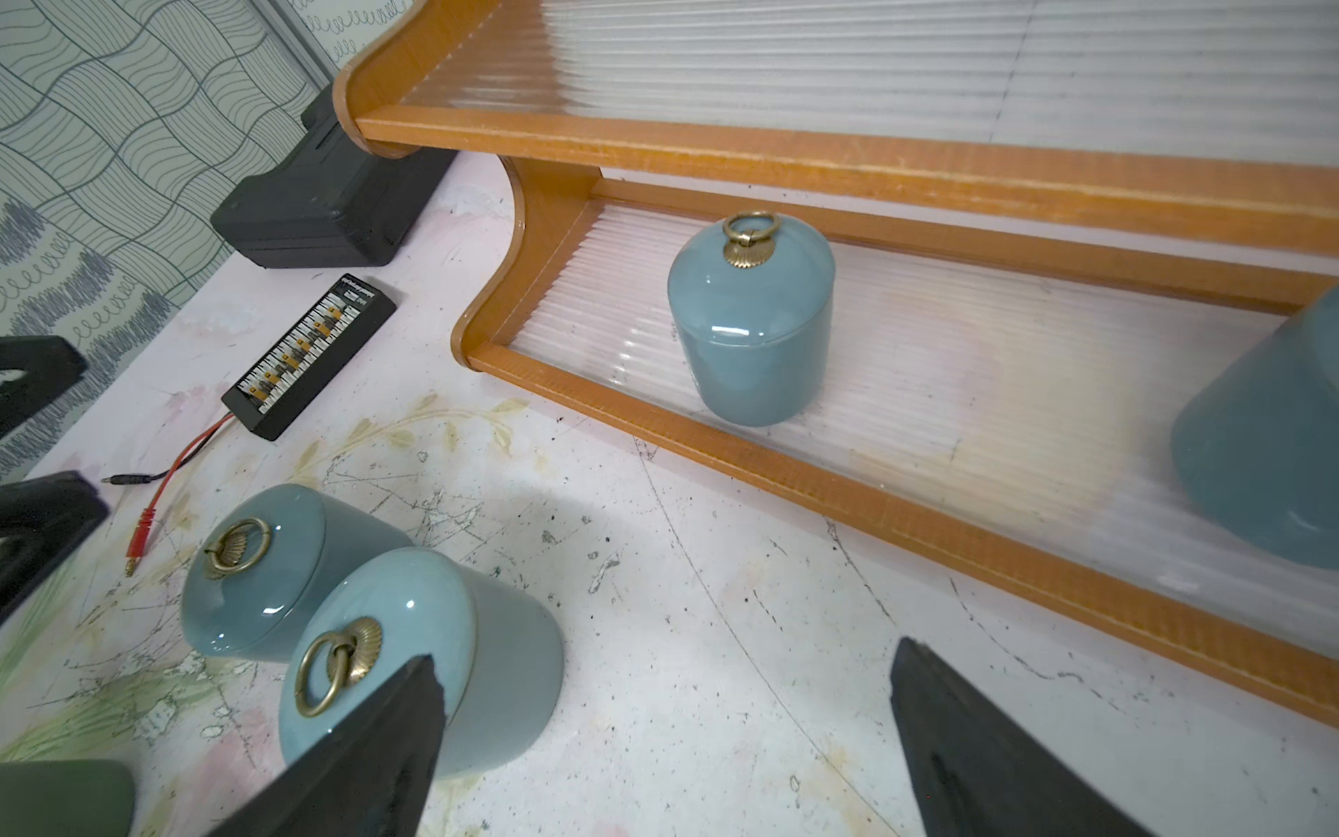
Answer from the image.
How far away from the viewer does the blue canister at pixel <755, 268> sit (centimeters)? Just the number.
19.8

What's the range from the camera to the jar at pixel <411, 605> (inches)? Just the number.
7.0

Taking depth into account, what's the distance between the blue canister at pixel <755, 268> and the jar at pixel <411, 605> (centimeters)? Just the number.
18.5

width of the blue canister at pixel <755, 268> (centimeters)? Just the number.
7.0

